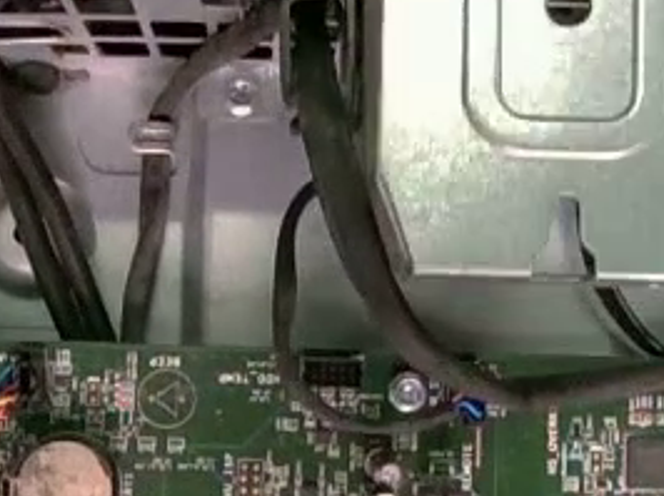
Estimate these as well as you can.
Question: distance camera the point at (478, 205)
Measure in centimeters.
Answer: 13

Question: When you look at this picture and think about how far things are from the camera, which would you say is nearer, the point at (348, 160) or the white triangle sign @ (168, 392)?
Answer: point at (348, 160)

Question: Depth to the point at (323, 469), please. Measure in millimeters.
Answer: 205

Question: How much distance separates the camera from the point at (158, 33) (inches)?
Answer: 8

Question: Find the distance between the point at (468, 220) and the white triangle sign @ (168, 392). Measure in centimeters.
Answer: 10

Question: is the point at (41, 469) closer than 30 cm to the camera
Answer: yes

